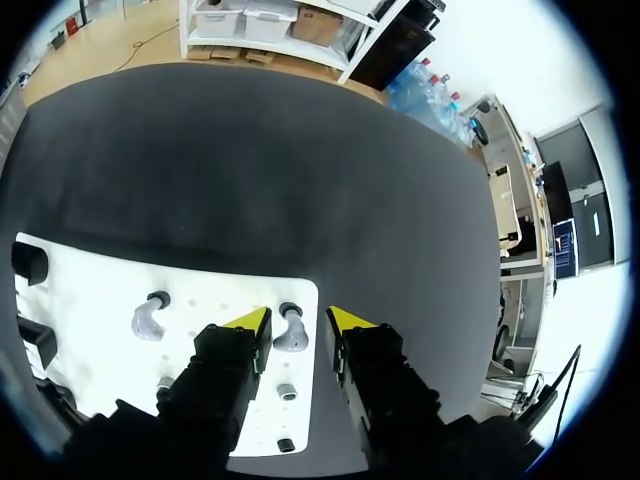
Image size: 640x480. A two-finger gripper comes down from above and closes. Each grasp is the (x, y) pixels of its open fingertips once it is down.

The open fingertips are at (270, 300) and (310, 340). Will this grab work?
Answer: Yes

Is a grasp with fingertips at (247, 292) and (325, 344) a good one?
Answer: Yes

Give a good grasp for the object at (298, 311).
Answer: [[261, 306], [311, 338]]

